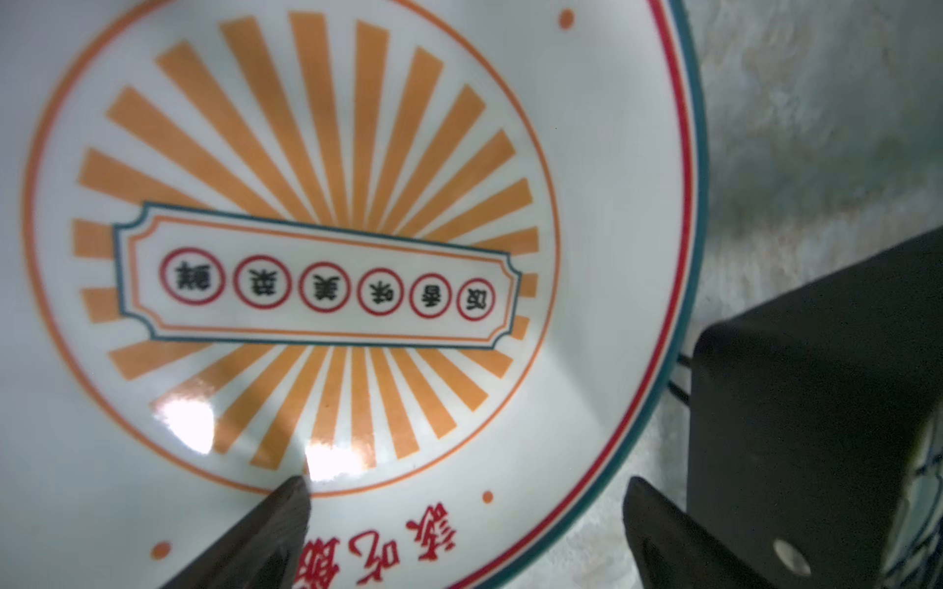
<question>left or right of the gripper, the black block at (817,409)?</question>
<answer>right</answer>
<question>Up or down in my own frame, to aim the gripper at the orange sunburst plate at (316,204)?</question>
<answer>up</answer>
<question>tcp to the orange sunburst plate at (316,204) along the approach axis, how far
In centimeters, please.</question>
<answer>2.9</answer>
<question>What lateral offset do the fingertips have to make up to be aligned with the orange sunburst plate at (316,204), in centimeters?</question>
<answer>left 3.9</answer>
